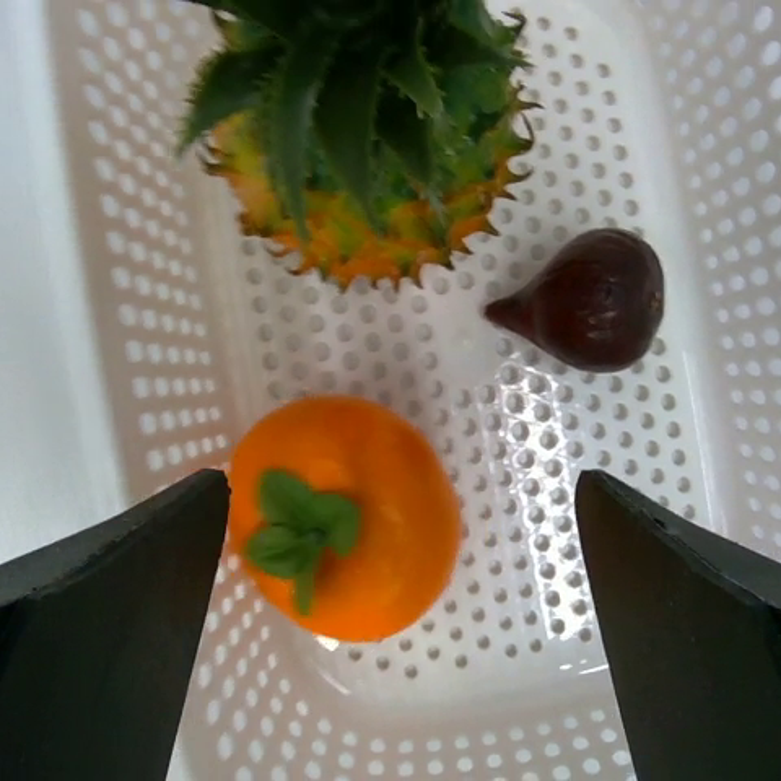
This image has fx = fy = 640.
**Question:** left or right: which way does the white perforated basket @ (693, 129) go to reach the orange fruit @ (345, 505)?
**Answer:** Left

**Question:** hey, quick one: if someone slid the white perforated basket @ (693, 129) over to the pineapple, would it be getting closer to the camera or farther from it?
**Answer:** Closer

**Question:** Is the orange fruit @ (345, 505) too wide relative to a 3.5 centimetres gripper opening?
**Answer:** Yep

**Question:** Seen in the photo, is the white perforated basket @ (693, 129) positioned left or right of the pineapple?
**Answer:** Right

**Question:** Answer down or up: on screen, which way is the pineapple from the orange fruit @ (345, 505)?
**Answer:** Up

